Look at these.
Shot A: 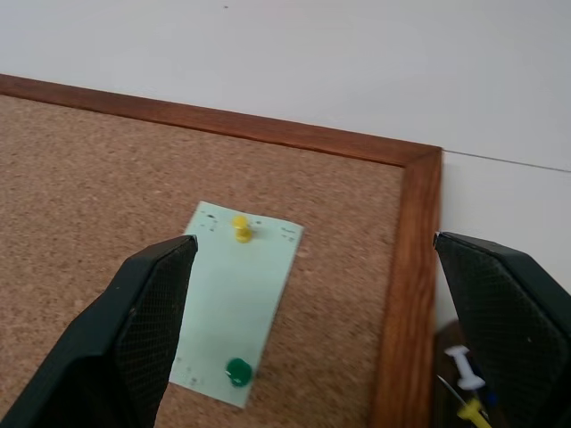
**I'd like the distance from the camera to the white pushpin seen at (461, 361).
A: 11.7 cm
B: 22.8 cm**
A

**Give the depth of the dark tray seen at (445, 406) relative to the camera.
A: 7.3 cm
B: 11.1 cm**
B

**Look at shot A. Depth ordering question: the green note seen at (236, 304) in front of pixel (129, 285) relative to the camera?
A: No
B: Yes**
A

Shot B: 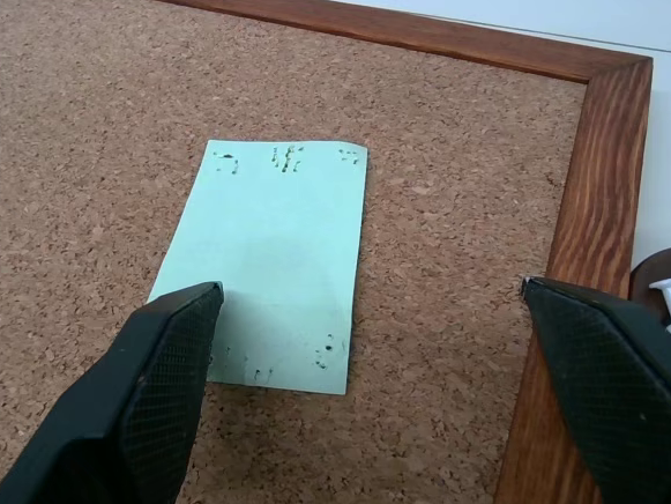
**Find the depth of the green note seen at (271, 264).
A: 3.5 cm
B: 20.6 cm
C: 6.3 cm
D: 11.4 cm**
D

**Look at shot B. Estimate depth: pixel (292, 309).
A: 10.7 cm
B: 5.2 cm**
A

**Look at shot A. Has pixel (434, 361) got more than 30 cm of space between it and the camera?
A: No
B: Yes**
A

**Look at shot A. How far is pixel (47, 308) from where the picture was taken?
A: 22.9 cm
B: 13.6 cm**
B

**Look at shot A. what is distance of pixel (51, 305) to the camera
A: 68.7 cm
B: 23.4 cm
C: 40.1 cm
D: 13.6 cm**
D

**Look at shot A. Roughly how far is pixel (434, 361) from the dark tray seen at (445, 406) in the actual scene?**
1.4 cm

